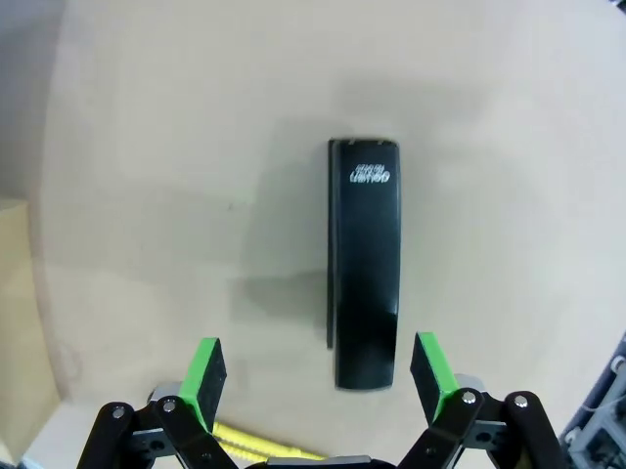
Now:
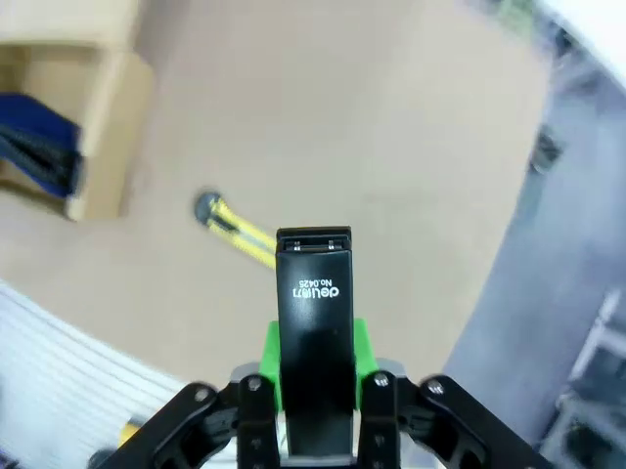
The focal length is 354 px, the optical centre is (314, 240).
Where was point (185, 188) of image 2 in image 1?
[128, 377]
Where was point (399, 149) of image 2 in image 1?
[483, 288]
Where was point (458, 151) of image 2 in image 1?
[576, 268]
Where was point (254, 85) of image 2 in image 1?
[183, 204]
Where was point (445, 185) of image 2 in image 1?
[549, 325]
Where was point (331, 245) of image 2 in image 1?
moved
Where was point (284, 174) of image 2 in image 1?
[275, 359]
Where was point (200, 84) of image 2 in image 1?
[89, 213]
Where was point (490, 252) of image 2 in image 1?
[587, 385]
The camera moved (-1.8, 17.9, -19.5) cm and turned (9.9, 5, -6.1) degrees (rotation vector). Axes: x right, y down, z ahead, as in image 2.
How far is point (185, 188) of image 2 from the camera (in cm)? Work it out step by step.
Match in image 1: (128, 377)
Lens distortion: too large to triangulate
Depth by eye ≈ 38.3 cm
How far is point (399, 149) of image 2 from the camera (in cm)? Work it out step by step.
Match in image 1: (483, 288)
Lens distortion: too large to triangulate
Depth by eye ≈ 39.1 cm
